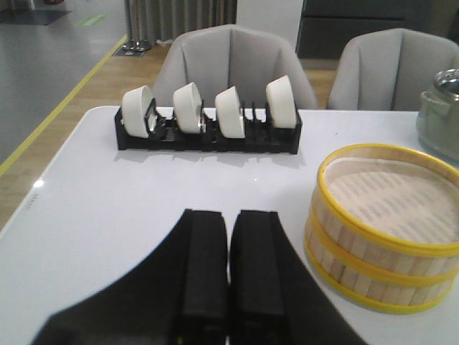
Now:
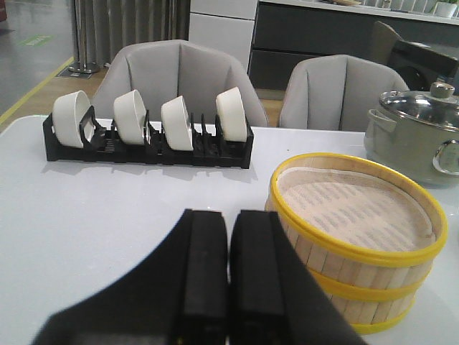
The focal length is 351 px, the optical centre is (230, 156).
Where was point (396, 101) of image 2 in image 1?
[453, 80]
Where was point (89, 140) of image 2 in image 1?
[152, 130]
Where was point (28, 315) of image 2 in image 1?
hidden
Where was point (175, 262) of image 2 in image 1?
on the gripper
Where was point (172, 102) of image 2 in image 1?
[225, 93]
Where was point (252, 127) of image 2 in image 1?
[301, 111]
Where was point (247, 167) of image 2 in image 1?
[296, 152]
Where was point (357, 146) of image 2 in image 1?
[408, 129]
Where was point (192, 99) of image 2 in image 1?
[243, 83]
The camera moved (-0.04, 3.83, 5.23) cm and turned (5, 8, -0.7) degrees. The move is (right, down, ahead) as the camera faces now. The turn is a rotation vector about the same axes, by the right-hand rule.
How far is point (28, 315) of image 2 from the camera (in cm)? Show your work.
Same point in image 1: hidden, so can't triangulate
Estimated depth ≈ 39.6 cm
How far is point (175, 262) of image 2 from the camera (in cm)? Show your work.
Same point in image 1: it moves with the camera, so can't triangulate
Estimated depth ≈ 8.3 cm
